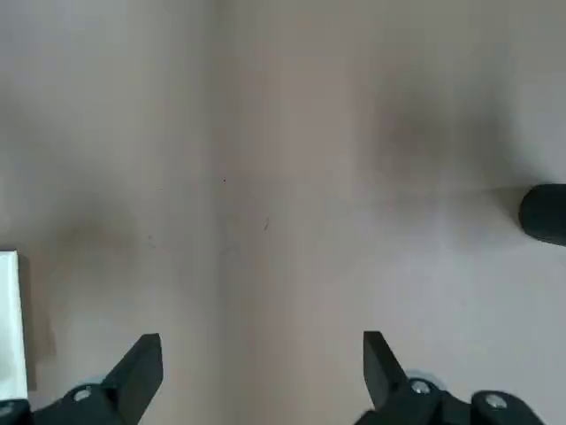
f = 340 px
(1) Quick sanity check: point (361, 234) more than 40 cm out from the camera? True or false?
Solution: true
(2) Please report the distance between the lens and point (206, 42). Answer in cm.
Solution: about 53 cm
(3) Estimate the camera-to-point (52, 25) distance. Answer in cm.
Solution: about 53 cm
